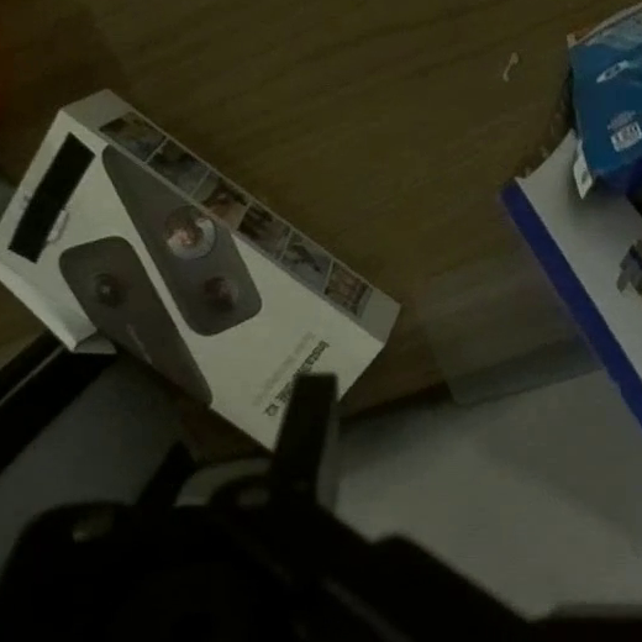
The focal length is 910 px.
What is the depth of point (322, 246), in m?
0.585
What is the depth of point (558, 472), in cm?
50.0
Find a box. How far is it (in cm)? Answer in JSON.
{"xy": [153, 263], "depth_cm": 53.9}
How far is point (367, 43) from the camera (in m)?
0.531
